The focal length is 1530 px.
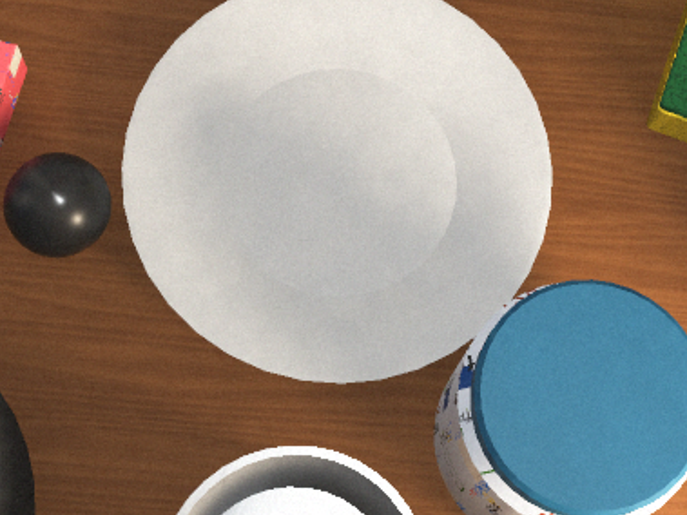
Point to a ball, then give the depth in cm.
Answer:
[57,205], 61.0 cm

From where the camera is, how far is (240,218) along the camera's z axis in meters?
0.651

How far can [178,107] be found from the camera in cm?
65.2

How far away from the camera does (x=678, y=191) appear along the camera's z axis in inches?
26.25

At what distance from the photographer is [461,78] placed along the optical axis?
66.3cm

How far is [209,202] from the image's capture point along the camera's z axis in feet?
2.134

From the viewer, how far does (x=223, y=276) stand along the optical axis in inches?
25.14

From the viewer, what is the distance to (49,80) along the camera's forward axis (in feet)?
2.190
